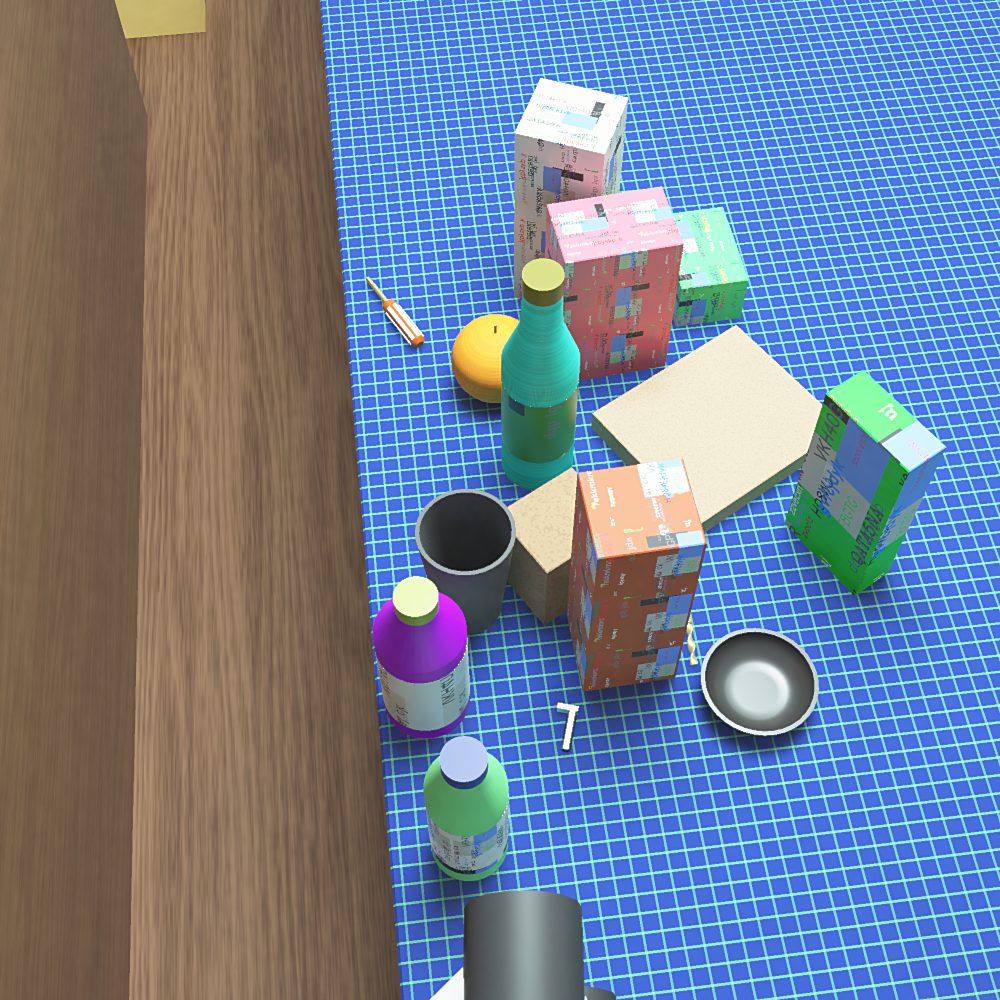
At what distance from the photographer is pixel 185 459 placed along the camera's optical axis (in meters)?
2.075

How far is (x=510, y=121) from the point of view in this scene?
1385 mm

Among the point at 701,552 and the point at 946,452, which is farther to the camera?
the point at 946,452

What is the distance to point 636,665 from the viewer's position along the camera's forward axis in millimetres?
1025

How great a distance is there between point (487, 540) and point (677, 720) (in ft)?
0.644

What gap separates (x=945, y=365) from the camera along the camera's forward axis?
3.992 ft

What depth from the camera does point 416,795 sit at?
1.006 metres

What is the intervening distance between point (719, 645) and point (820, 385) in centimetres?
28.6

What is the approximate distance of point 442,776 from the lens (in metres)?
0.862

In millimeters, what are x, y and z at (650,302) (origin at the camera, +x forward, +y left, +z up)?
(1139, -124, 162)

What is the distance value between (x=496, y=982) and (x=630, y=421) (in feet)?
2.099

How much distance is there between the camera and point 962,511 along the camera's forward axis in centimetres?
113.5

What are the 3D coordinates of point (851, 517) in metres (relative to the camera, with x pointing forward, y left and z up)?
(1.036, -0.263, -0.013)

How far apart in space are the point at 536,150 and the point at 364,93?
1.225 feet

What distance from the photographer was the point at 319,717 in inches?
72.80

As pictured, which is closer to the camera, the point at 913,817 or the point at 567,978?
the point at 567,978

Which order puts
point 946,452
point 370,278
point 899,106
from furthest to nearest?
point 899,106, point 370,278, point 946,452
